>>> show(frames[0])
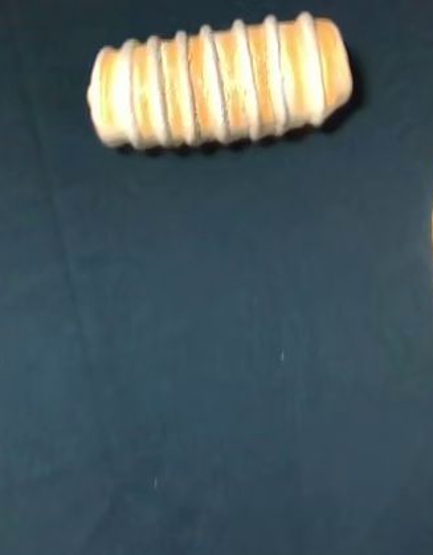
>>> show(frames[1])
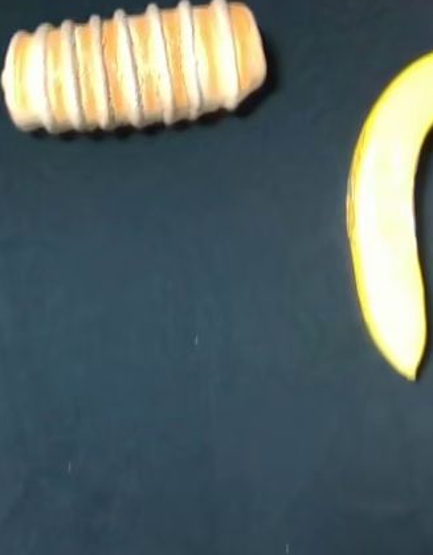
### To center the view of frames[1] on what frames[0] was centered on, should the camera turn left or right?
left

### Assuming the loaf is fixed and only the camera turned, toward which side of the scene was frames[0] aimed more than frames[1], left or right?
left

